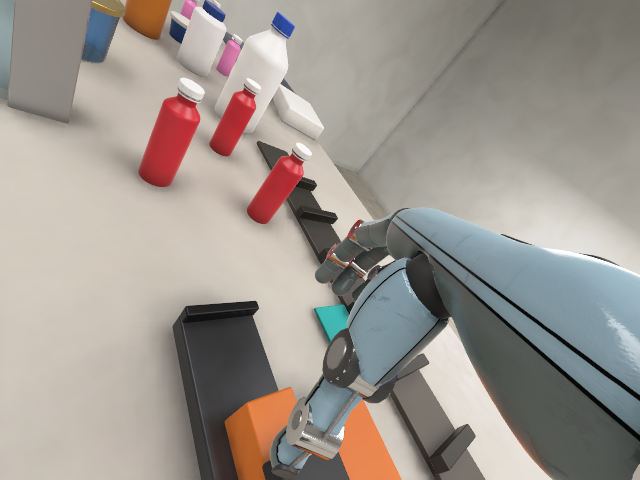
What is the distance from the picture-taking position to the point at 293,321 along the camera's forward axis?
351mm

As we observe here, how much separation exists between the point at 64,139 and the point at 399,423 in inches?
19.79

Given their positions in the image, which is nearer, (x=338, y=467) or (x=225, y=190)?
(x=338, y=467)

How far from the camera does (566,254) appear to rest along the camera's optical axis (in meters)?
0.067

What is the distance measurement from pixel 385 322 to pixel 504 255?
0.046 m

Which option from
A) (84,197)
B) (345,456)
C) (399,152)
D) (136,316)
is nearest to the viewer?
(345,456)

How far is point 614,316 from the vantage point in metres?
0.049

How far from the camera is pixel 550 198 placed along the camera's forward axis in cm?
260.2

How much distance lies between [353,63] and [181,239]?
3.074 m

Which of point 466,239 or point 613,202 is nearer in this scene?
point 466,239

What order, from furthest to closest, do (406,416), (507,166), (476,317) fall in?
1. (507,166)
2. (406,416)
3. (476,317)

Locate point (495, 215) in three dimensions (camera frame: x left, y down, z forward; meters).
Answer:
(-1.739, -0.243, 2.892)

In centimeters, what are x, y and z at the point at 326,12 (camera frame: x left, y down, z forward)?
(-5.3, -186.0, 238.7)

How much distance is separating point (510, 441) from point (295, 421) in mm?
512

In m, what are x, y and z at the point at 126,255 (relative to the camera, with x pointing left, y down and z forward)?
(0.185, 0.015, 0.279)

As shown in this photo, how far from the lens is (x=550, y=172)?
261.8 cm

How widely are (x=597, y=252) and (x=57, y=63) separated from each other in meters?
3.264

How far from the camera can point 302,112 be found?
852 millimetres

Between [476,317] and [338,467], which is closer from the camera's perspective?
[476,317]

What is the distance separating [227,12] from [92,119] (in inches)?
91.04

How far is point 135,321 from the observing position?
9.61 inches

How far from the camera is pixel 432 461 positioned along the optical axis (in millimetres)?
314

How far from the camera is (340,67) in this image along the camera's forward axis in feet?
9.221
